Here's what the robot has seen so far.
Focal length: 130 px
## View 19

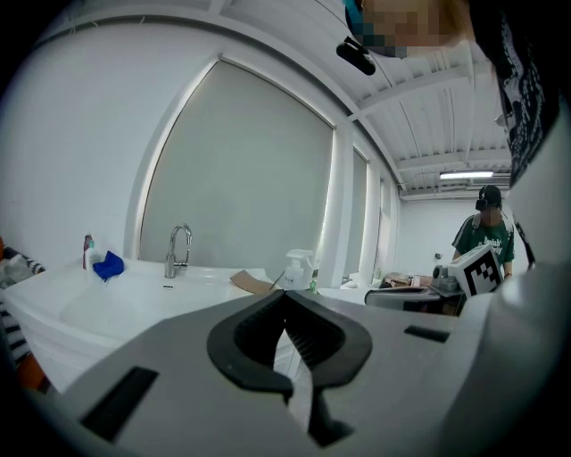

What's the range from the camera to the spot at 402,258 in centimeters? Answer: approximately 272.4cm
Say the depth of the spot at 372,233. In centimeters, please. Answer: approximately 202.0cm
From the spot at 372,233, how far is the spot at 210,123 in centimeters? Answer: approximately 253.3cm
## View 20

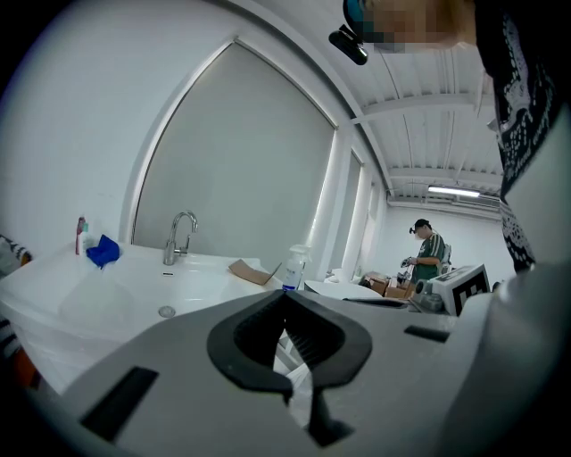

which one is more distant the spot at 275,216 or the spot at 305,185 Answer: the spot at 305,185
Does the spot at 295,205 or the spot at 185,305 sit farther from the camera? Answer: the spot at 295,205
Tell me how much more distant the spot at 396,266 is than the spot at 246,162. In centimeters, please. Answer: approximately 200.5cm
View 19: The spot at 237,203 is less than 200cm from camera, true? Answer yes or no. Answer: yes
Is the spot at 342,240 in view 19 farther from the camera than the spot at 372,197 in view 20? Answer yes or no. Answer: no
